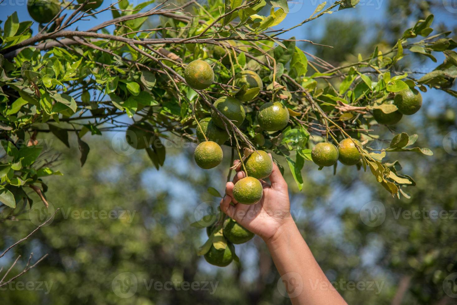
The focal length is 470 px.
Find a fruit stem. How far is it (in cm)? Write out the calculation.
Pixel: (240, 156)
Endpoints: (234, 134), (246, 176)
Apparent size = √((246 - 234)² + (176 - 134)²) = 44 px
Actual size ≈ 6.9 cm
Distance = focal length × actual size / apparent size = 470 × 6.9 / 44 = 73.7 cm
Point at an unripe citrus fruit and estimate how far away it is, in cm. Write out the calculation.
Pixel: (228, 111)
Endpoints: (211, 111), (244, 111)
Apparent size = 244 - 211 = 33 px
Actual size ≈ 5.3 cm
Distance = focal length × actual size / apparent size = 470 × 5.3 / 33 = 75.5 cm
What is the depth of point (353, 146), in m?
0.813
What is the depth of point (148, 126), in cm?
96.2
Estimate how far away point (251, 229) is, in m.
0.916
